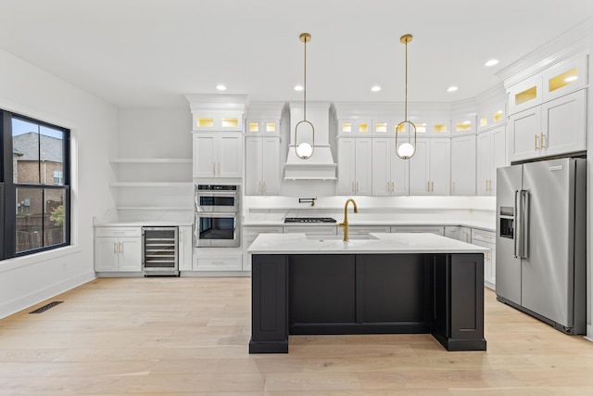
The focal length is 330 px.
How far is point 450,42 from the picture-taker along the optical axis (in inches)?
132

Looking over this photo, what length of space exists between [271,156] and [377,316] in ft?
10.9

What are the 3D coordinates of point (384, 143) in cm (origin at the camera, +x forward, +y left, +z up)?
(569, -150, 93)

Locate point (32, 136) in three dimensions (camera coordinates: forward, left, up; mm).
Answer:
(4117, 3260, 756)

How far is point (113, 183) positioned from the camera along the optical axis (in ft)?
18.5

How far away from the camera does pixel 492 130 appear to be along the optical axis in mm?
4992

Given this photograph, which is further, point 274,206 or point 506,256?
point 274,206

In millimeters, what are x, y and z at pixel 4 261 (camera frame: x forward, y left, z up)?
(3592, 3153, -690)

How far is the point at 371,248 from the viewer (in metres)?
2.73

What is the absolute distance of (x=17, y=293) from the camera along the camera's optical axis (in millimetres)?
3760

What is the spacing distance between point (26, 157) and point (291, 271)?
355 centimetres

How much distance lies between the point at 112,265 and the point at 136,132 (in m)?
2.34

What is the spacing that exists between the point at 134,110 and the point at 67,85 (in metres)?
1.36

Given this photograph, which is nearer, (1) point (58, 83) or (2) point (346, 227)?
(2) point (346, 227)

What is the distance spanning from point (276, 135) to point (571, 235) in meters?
4.11

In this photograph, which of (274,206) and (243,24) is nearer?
(243,24)

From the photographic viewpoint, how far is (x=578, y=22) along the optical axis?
3021 mm

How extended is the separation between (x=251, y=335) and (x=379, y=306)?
1.21 metres

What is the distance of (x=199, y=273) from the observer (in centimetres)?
542

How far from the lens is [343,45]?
3.45 meters

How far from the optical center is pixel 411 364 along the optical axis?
2566 mm

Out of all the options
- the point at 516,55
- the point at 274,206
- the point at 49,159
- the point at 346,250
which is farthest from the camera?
the point at 274,206

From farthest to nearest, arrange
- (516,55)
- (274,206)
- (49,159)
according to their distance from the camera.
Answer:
(274,206) → (49,159) → (516,55)
